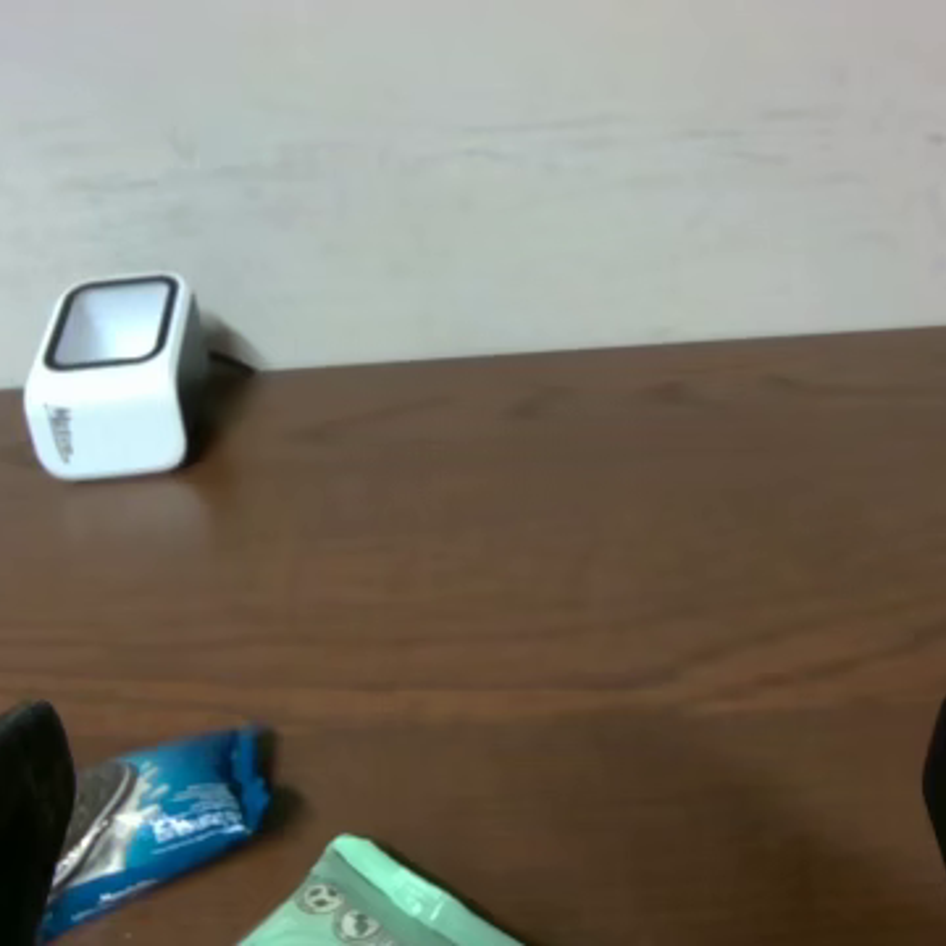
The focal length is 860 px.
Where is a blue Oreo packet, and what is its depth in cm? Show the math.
Pixel: (169, 802)
Opposite edges: (115, 756), (170, 876)
Span in the image = sqrt((170 - 115)^2 + (876 - 756)^2) = 132 px
Actual span: about 4.3 cm
Distance = focal length * actual span / span in the image = 860 * 4.3 / 132 = 28.0 cm
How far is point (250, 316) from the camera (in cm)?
61.2
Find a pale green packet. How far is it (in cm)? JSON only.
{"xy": [363, 905], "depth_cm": 24.5}
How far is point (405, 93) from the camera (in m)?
0.538
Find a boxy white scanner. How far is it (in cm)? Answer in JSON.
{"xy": [116, 379], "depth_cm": 48.2}
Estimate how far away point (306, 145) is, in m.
0.554
